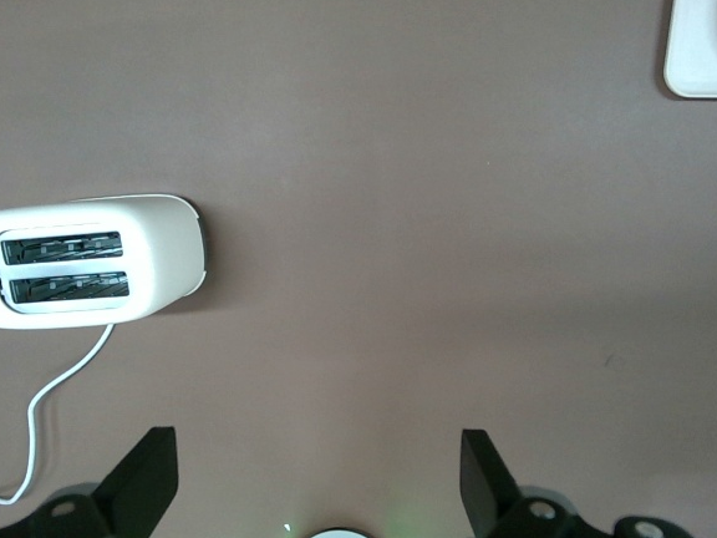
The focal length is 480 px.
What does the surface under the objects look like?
Plain, smooth greyish brown

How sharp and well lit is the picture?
It is fairly sharp and evenly lit, with soft shadows and some faint glare on the surface.

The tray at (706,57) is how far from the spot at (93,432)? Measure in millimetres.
953 millimeters

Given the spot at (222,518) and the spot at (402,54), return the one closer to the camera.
The spot at (402,54)

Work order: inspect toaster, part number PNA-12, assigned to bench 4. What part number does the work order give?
The work order gives part number PNA-12.

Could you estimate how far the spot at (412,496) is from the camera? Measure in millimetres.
699 millimeters

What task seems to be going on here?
The open gripper is over a surface with a toaster on it, but the exact task isn't clear.

